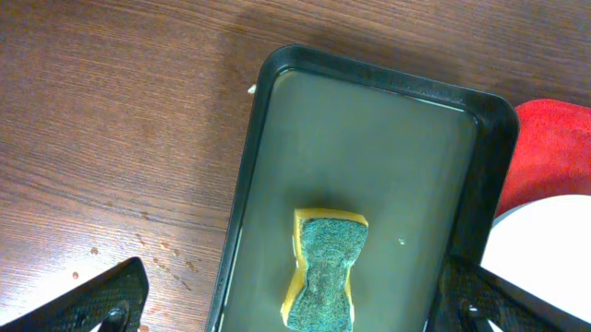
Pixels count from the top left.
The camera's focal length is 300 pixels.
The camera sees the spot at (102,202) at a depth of 9.7in.
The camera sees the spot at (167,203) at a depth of 9.8in.
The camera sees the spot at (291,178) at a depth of 9.7in.
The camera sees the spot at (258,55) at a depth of 9.6in.
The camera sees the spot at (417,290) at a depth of 10.1in.
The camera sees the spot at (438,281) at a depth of 10.1in.
